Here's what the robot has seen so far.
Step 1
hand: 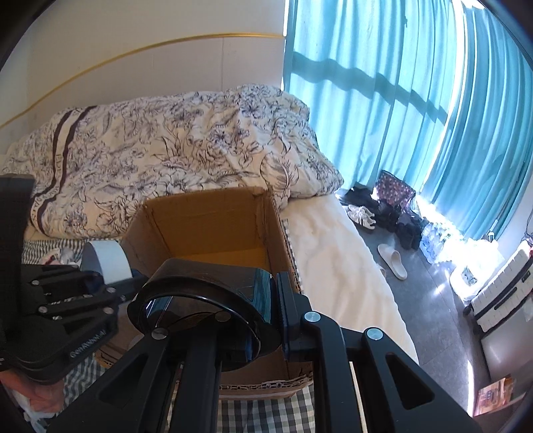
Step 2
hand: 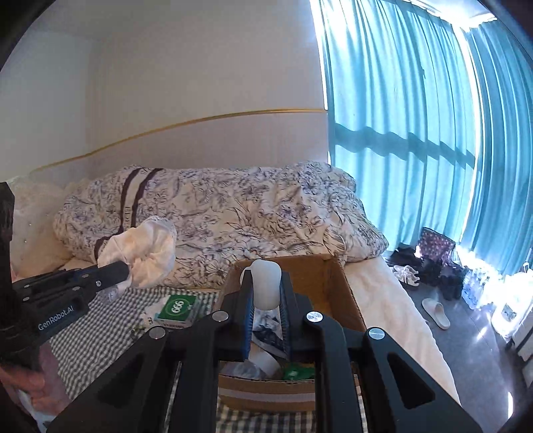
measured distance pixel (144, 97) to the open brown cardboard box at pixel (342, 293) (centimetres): 168.3
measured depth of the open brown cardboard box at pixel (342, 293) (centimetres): 34.9
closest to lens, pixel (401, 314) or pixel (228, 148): pixel (401, 314)
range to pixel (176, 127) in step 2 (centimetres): 119.0
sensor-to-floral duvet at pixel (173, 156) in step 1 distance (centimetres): 53.3
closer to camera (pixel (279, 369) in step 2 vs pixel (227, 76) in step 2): pixel (279, 369) in step 2
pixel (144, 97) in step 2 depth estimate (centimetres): 111.6
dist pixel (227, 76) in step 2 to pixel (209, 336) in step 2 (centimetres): 141.3
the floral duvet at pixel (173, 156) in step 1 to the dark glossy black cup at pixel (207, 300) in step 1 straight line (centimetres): 56.4
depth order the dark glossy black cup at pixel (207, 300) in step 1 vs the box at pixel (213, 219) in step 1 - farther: box
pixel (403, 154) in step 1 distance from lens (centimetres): 141.8
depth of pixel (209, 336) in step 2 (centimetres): 6.5
